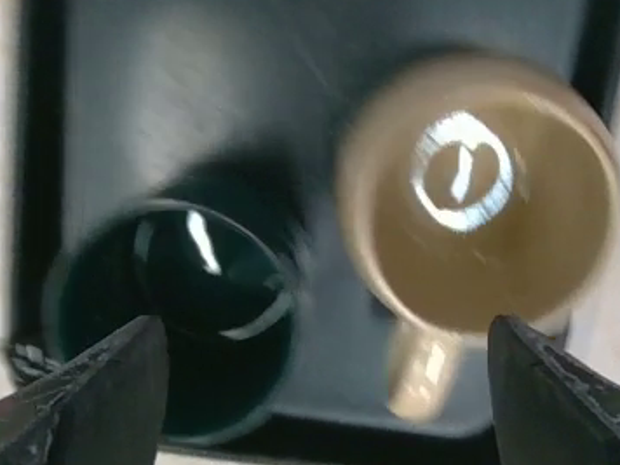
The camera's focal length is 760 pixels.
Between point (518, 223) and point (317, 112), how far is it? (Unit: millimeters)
97 mm
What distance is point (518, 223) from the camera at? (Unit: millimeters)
288 mm
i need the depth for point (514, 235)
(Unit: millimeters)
285 mm
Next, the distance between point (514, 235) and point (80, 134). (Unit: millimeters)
190 mm
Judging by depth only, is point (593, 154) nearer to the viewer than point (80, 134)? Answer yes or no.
Yes
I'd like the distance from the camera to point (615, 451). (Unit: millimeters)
82 mm
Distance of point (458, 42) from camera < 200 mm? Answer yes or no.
No
